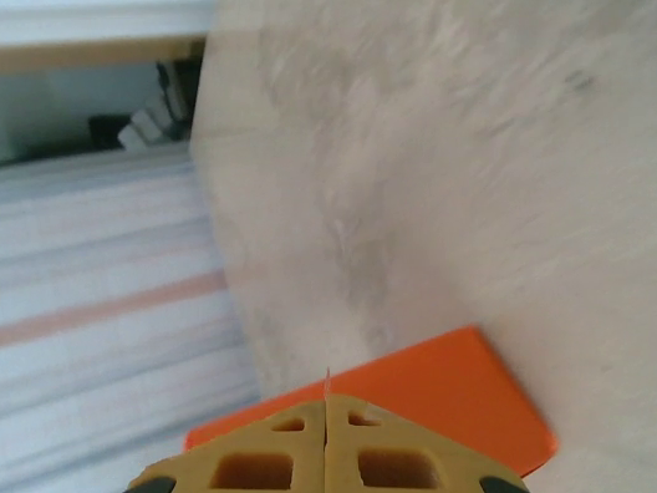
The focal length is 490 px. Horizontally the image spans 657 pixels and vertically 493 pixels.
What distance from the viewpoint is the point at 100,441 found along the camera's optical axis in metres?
0.770

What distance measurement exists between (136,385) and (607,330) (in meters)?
0.780

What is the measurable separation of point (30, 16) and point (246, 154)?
0.315 meters

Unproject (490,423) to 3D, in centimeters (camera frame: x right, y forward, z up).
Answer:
(7.1, 21.5, -7.8)

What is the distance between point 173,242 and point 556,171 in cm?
78.5

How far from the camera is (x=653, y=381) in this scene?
17.1 centimetres

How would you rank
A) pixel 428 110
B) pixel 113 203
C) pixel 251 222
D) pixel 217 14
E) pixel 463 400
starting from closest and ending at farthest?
1. pixel 463 400
2. pixel 428 110
3. pixel 217 14
4. pixel 251 222
5. pixel 113 203

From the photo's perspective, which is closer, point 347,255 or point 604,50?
point 604,50

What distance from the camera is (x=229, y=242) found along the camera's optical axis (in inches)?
30.02

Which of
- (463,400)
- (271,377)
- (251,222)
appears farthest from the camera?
(271,377)

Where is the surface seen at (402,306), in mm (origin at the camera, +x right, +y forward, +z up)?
(48, 319, -39)

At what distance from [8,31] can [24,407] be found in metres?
0.538

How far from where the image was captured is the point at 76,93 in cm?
339.0

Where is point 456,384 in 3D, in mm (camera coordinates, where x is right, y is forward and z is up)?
(58, 223, -63)

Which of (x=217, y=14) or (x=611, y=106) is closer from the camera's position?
(x=611, y=106)

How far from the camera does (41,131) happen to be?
10.989 feet

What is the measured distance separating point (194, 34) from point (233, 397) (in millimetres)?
596

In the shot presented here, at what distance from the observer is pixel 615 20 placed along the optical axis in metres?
0.154

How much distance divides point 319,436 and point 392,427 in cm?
1.2

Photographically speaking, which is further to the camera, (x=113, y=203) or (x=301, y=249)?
(x=113, y=203)

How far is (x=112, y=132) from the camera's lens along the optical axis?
348.1 centimetres

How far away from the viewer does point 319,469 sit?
0.216 feet

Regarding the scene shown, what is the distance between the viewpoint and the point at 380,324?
35.5 centimetres
